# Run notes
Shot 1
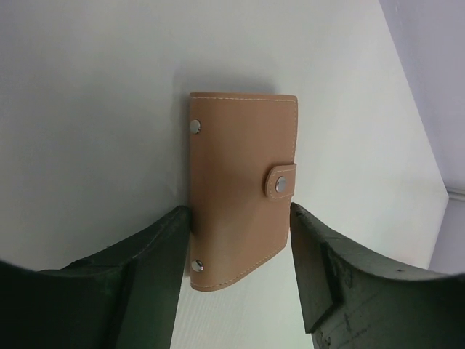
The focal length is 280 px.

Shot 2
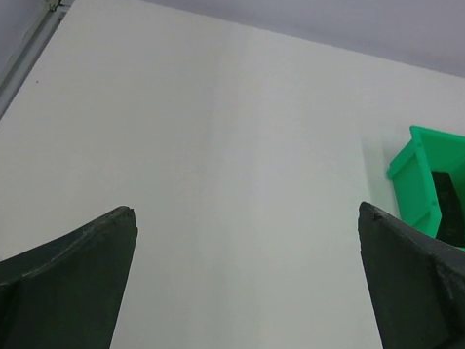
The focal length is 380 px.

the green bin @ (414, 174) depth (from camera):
0.487 m
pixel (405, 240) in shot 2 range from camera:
0.103 m
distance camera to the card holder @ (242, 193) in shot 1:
0.150 m
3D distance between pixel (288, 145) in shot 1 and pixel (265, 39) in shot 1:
0.064 m
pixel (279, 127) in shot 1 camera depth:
0.160 m
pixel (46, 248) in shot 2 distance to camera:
0.100 m
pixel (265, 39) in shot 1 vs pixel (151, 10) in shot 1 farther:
pixel (265, 39) in shot 1
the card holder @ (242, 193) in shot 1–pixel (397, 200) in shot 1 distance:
0.386 m
